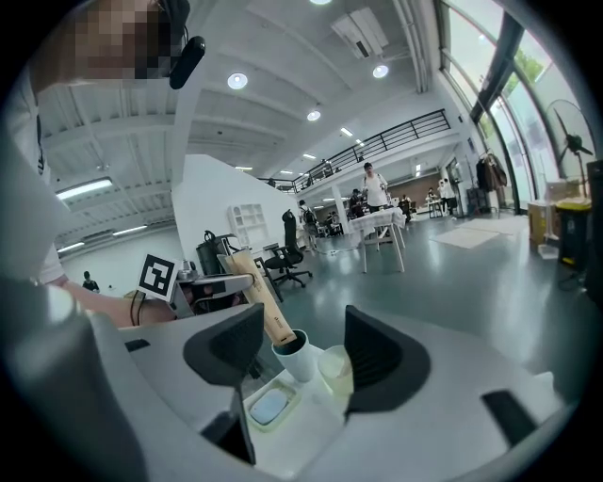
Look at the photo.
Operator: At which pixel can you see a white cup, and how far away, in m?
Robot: x=297, y=361, 0.2 metres
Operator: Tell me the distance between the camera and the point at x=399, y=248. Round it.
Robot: It's about 2.3 metres away.
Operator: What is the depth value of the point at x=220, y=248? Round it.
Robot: Roughly 2.3 metres from the viewpoint.
